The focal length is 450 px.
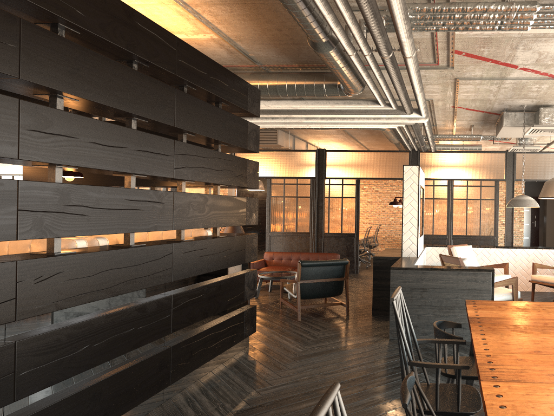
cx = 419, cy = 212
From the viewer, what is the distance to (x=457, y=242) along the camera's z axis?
1033 centimetres

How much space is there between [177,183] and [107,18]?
1.36m

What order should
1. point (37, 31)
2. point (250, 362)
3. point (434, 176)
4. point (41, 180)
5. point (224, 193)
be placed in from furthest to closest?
1. point (224, 193)
2. point (434, 176)
3. point (41, 180)
4. point (250, 362)
5. point (37, 31)

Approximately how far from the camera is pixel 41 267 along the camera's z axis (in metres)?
2.28

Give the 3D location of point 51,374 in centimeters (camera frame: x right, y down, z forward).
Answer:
(-192, 84, 235)

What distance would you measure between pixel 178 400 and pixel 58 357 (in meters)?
1.23

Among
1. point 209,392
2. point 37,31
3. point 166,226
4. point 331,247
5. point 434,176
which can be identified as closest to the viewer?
point 37,31

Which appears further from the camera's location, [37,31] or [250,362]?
[250,362]

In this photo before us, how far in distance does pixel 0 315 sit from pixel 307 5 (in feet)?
7.83

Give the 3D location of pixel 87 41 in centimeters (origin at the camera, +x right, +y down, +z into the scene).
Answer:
(-200, -103, 271)

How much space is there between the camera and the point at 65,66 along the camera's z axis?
2401mm

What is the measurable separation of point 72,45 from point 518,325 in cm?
296

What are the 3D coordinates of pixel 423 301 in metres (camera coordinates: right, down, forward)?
(0.05, 1.02, 5.12)

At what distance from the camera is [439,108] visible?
7131mm

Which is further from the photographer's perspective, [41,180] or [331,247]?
[331,247]

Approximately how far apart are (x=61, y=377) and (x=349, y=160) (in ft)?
24.0

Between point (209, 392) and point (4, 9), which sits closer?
point (4, 9)

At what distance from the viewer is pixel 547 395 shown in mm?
1666

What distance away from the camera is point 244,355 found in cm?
451

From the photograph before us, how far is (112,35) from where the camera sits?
2726 millimetres

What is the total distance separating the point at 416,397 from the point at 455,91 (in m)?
4.76

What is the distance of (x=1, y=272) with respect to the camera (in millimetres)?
2079

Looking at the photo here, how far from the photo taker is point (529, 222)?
645 inches
